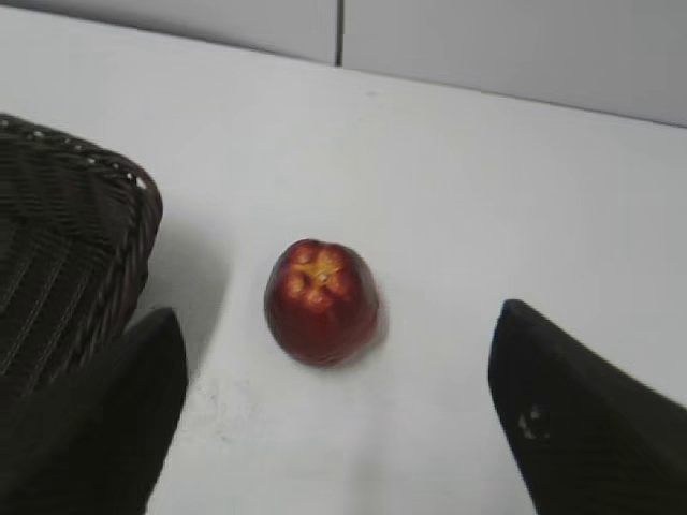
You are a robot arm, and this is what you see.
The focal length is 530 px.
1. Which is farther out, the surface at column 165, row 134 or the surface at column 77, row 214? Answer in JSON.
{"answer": "surface at column 165, row 134"}
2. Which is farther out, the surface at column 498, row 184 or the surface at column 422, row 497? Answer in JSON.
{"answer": "surface at column 498, row 184"}
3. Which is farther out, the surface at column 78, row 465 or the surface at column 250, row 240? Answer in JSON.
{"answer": "surface at column 250, row 240"}
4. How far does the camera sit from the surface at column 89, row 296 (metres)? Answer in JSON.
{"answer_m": 0.329}
